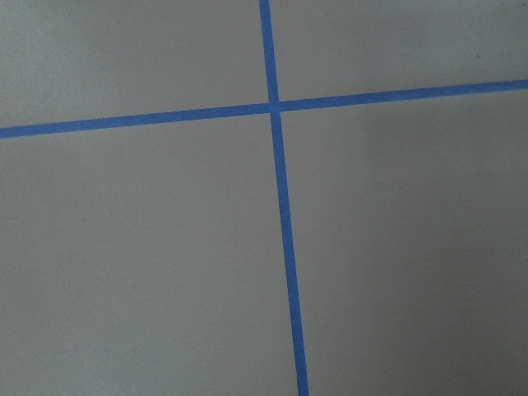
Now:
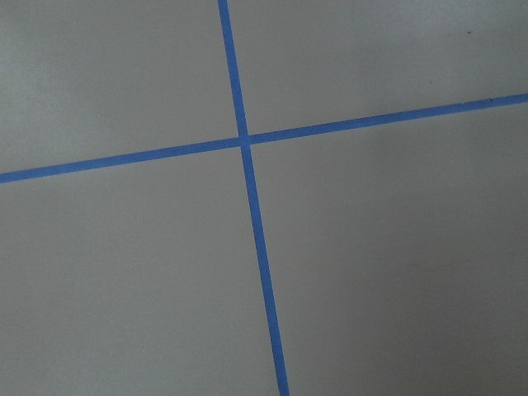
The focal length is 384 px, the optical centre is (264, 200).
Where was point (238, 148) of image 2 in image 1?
[268, 114]
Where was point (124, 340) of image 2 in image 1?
[137, 312]
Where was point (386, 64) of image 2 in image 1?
[431, 34]
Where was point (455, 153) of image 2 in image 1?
[499, 134]
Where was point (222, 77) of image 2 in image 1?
[254, 36]
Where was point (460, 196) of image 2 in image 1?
[501, 180]
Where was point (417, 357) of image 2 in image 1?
[444, 347]
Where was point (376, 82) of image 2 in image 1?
[420, 52]
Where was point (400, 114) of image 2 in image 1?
[443, 88]
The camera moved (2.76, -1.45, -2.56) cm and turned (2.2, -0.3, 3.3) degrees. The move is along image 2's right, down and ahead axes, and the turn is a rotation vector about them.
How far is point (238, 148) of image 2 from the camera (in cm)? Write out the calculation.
Same point in image 1: (268, 114)
Lens distortion: small
Without the rotation = (268, 114) rotated by (-2.2, 0.3, -3.3) degrees = (265, 129)
Shift in x = 265 - 238 = 27 px
Pixels from centre = 265 - 264 = 1 px
Depth = (focal length * move right - pixels from centre * move ahead) / shift = (384 * 2.76 - 1 * (-2.56)) / 27 = (1059.84 - (-2.56)) / 27 = 1062.4 / 27 = 39.3 cm
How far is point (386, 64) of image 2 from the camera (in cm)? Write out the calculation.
Same point in image 1: (431, 34)
Lens distortion: small
Without the rotation = (431, 34) rotated by (-2.2, 0.3, -3.3) degrees = (421, 42)
Shift in x = 421 - 386 = 35 px
Pixels from centre = 421 - 264 = 157 px
Depth = (focal length * move right - pixels from centre * move ahead) / shift = (384 * 2.76 - 157 * (-2.56)) / 35 = (1059.84 - (-401.92)) / 35 = 1461.76 / 35 = 41.8 cm
